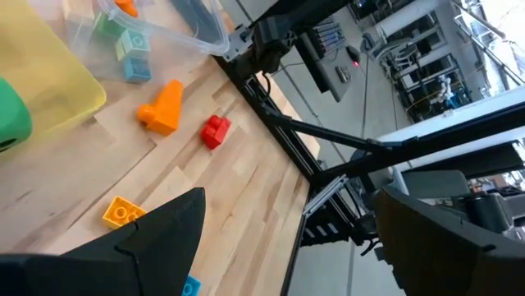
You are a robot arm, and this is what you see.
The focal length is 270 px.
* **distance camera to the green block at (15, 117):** 23 centimeters
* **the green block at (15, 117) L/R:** left
